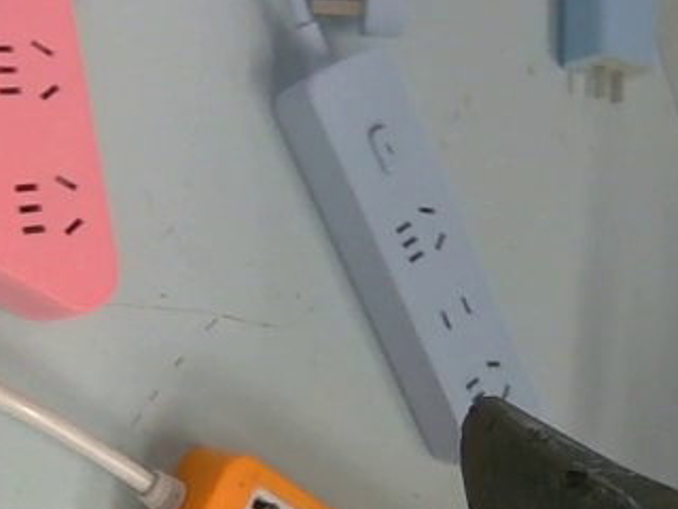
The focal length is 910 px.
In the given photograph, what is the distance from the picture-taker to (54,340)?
298 mm

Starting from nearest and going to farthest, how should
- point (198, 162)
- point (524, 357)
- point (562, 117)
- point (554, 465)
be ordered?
point (554, 465) → point (198, 162) → point (524, 357) → point (562, 117)

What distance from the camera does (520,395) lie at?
393mm

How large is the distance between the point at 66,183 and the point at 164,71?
7.8 cm

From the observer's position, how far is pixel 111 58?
1.058ft

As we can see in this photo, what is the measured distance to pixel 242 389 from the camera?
342 millimetres

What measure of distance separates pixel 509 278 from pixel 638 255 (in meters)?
0.10

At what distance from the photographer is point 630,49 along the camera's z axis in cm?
46.4

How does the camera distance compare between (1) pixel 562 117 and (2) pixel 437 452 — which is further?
(1) pixel 562 117

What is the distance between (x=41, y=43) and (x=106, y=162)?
5.5 cm

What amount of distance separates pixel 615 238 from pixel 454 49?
0.13m

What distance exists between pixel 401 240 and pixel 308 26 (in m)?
0.09

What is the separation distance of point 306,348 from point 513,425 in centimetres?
23.5

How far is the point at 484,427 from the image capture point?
0.14 meters

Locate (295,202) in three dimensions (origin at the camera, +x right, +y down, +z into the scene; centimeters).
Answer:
(-1.9, -2.0, 36.6)

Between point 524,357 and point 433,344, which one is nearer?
point 433,344

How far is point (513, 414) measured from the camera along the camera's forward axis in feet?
0.45

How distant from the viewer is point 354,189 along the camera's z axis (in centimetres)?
35.2

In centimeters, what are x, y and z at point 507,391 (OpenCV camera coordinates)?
(6.8, 5.7, 38.9)

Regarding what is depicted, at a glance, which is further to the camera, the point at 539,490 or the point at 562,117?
the point at 562,117

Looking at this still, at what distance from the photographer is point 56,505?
11.51 inches

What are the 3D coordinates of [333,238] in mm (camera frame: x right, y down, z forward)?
(-4, -6, 373)

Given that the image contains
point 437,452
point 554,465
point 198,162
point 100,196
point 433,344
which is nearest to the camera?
point 554,465
